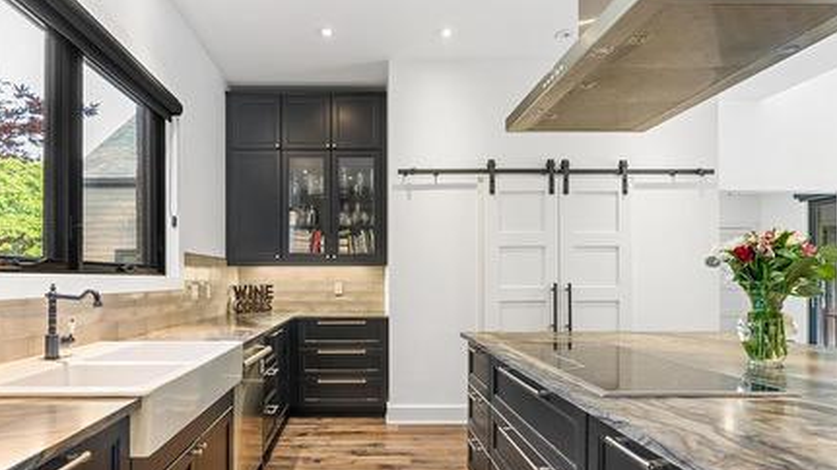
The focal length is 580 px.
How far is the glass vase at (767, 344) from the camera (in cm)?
188.6
